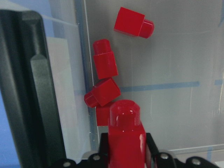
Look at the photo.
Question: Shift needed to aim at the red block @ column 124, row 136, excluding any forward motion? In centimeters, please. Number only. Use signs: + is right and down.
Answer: [-0.3, -1.7]

